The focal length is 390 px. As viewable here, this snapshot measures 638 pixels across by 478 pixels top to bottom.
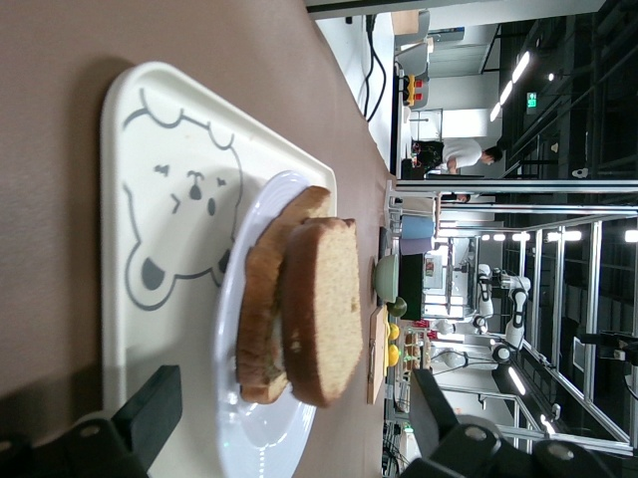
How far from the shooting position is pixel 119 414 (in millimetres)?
117

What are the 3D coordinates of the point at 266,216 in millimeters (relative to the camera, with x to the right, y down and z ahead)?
(-33, -16, 229)

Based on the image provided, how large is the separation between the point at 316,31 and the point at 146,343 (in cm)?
39.5

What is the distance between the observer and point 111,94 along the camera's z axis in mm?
150

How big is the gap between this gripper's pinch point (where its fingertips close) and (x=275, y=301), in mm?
55

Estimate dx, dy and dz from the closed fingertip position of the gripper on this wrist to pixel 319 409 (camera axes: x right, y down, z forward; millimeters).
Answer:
(7, 162, 353)

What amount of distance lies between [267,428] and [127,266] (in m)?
0.167

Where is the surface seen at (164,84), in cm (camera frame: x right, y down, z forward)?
(-7.4, -7.6, 18.2)

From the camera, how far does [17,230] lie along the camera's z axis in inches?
4.81

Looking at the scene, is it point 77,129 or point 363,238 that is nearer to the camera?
point 77,129

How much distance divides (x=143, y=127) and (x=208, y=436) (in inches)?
7.20

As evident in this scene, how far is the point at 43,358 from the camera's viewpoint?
0.132 metres

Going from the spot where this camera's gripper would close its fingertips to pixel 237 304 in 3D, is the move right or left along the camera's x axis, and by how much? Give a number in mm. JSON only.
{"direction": "left", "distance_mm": 34}

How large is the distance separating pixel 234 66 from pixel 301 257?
0.475 ft

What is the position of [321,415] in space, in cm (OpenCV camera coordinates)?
(-0.1, 23.8, 53.0)

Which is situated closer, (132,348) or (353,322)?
(132,348)

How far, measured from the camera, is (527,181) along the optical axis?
52.62 inches

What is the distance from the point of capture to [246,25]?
0.270 m

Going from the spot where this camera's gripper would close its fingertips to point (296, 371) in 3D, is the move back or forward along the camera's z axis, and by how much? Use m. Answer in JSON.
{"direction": "forward", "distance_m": 0.034}

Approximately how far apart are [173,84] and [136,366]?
134mm

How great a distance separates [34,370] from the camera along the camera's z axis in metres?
0.129

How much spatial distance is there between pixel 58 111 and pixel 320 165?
31.7 centimetres

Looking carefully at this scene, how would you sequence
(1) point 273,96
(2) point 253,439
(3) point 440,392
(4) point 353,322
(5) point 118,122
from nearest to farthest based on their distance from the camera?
(3) point 440,392 < (5) point 118,122 < (2) point 253,439 < (4) point 353,322 < (1) point 273,96

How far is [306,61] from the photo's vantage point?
405mm

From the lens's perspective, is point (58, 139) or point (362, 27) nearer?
point (58, 139)

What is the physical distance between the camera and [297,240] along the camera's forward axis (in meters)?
0.209

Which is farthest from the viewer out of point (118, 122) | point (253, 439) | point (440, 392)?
point (253, 439)
